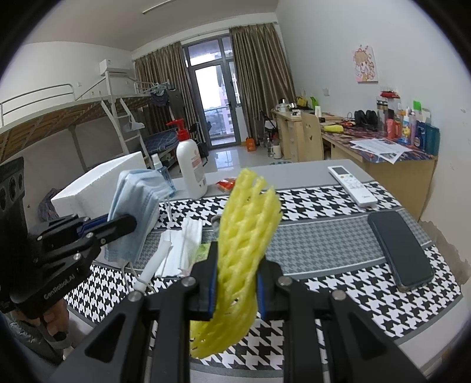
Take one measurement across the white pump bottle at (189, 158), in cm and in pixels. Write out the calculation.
True size ≈ 5.2 cm
Endpoints: (178, 162), (200, 155)
Size in pixels = √((200 - 178)² + (162 - 155)²) = 23 px
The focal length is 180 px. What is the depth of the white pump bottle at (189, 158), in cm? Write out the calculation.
Depth = focal length · true size / size in pixels = 180 · 5.2 / 23 = 40.7 cm
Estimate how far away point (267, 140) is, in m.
3.060
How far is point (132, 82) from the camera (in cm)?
292.3
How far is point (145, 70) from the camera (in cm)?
287.7
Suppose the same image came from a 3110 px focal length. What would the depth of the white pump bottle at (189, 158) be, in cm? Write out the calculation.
Depth = focal length · true size / size in pixels = 3110 · 5.2 / 23 = 703.1 cm
